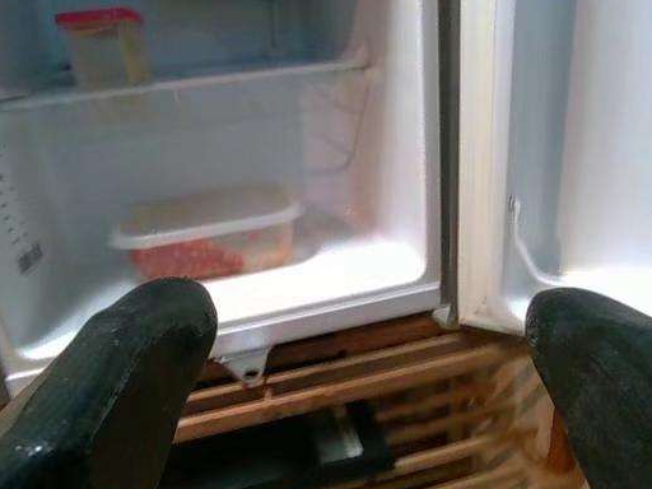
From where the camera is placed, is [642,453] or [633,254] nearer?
[642,453]

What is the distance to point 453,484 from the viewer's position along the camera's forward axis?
0.541 m

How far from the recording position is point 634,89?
12.06 inches

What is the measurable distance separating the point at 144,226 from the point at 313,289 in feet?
0.577

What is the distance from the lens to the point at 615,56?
307 mm

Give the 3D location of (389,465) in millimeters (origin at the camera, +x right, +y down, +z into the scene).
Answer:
(68, 237, 546)

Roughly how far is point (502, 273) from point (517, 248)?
0.022m

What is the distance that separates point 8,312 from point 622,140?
448mm

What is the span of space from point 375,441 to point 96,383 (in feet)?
1.765

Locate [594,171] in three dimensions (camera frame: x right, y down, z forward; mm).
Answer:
(175, -48, 335)

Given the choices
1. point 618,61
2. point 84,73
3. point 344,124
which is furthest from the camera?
point 344,124

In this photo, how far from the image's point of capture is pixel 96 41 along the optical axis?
446mm

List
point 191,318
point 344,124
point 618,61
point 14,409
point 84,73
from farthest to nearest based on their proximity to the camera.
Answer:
point 344,124, point 84,73, point 618,61, point 191,318, point 14,409

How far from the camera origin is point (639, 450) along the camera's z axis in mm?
68

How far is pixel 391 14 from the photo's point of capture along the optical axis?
45.8 centimetres

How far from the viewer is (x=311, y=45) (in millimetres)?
679

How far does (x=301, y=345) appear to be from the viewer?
0.457 m

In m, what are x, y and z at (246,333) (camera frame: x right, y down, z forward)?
(-0.067, 0.075, 0.436)

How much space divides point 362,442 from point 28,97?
1.546 ft

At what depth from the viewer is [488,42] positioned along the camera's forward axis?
343mm

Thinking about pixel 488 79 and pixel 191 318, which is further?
pixel 488 79

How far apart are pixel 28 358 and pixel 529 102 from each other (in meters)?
0.408

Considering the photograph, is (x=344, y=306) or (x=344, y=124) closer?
(x=344, y=306)
